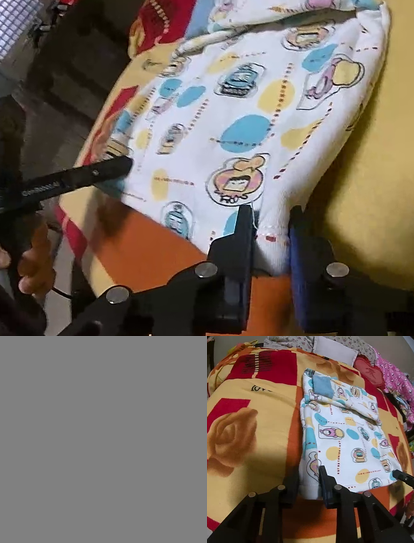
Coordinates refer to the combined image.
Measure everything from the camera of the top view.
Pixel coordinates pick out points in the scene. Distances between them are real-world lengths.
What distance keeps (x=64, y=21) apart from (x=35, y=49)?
0.244 metres

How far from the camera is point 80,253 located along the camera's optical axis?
1.069 feet

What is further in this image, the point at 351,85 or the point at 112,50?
the point at 112,50

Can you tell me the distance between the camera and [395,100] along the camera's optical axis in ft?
0.396

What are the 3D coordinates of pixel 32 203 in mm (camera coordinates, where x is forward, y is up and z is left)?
(202, -31, 143)

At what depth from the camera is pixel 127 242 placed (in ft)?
0.811

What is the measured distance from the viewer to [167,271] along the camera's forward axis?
192mm

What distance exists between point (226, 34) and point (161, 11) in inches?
11.24

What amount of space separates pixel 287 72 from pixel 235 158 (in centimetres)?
6.8

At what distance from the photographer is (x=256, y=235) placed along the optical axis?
109 millimetres

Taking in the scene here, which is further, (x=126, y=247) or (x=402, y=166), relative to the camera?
(x=126, y=247)

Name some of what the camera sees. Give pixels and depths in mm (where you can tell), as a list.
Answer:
- garment (252, 96): 191 mm
- dark cabinet (83, 36)

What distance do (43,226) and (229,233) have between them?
0.702ft

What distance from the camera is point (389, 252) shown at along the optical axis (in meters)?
0.098

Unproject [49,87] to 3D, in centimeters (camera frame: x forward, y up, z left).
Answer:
(201.1, 58.7, 129.7)

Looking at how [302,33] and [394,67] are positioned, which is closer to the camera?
[394,67]

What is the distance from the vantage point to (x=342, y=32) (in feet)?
0.495

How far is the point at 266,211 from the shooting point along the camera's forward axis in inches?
4.51
